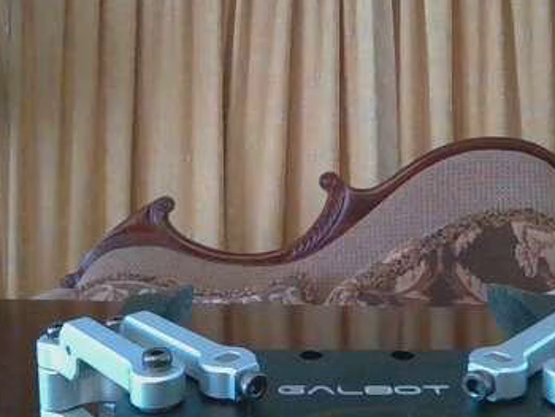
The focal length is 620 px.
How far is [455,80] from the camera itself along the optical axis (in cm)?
244.7

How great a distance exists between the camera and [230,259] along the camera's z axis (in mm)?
2051

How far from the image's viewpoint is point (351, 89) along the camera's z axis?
248.3 cm

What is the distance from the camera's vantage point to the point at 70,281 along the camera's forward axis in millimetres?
2104

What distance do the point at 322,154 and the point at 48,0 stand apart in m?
1.36

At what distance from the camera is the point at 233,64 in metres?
2.56

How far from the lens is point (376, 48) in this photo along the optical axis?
2.43 meters

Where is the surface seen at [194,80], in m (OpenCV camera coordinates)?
(-0.346, -0.541, 2.591)

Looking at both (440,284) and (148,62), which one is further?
(148,62)

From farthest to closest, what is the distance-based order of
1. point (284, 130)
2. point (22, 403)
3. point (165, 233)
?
point (284, 130) > point (165, 233) > point (22, 403)

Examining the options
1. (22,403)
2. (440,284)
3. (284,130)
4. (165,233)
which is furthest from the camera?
(284,130)

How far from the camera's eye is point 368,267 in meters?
1.79

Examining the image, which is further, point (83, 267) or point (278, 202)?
point (278, 202)

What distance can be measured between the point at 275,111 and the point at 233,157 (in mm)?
257

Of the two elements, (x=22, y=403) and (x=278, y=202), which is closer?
(x=22, y=403)

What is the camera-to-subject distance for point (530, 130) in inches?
94.49

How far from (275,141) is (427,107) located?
0.64 m

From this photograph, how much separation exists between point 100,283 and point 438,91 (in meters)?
1.47

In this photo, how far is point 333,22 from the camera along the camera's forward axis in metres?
2.47

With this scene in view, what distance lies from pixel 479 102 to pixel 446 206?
0.78 m

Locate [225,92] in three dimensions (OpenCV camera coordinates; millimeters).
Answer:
(-211, -481, 2554)

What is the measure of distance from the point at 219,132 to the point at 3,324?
183.2 centimetres

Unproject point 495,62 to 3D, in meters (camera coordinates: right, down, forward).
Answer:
(0.883, -0.591, 2.426)
